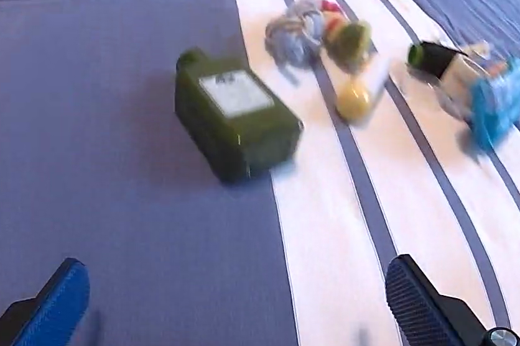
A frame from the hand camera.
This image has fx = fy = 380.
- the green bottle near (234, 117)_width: 1.7 inches
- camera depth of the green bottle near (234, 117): 6.7 inches
